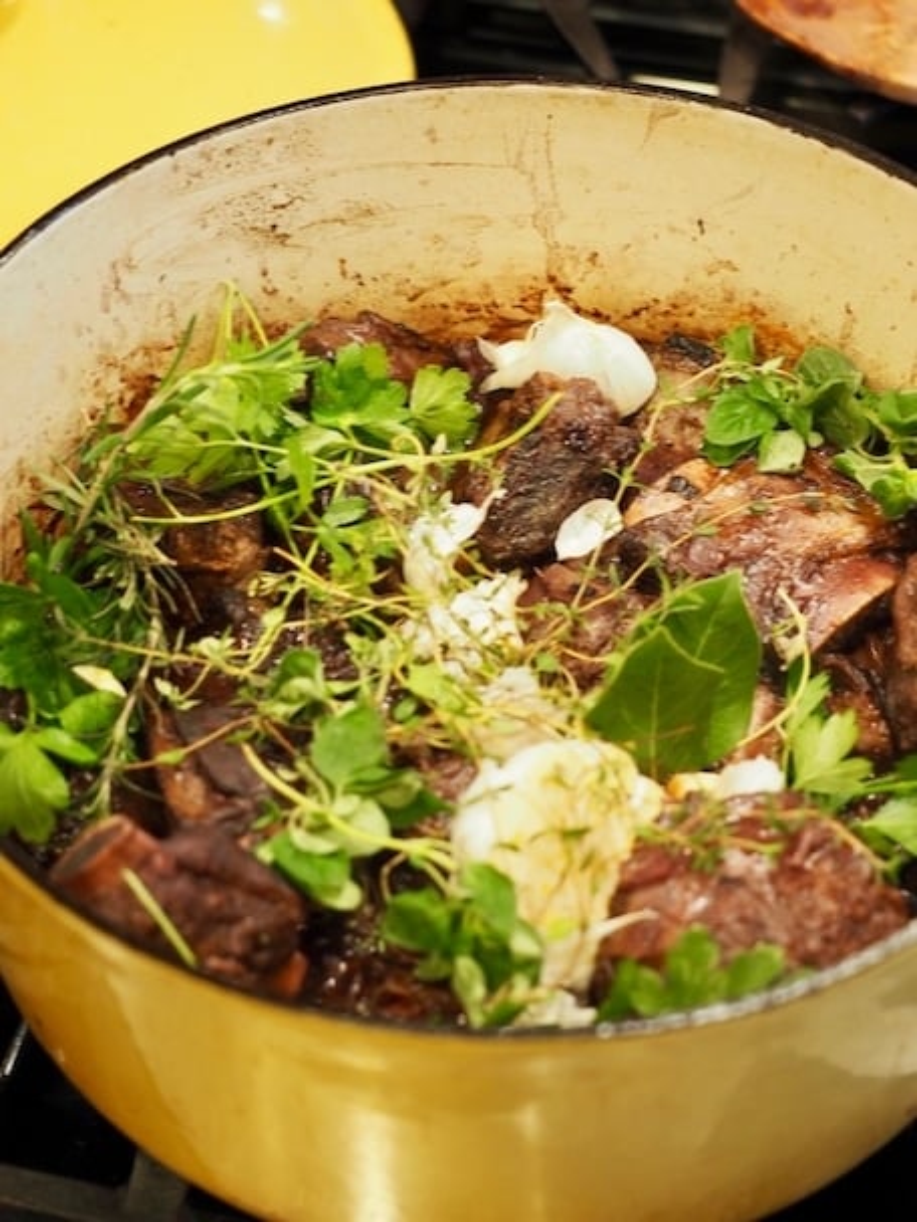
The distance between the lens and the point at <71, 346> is 85.4 cm.
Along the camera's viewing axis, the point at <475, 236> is 93.0 cm out.
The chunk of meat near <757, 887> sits 68.0 cm from the camera.
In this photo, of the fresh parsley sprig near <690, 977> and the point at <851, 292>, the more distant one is the point at <851, 292>.
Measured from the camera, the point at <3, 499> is 82.1 cm away.
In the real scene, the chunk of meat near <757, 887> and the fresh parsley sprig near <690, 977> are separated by 4.6 cm, point to point.
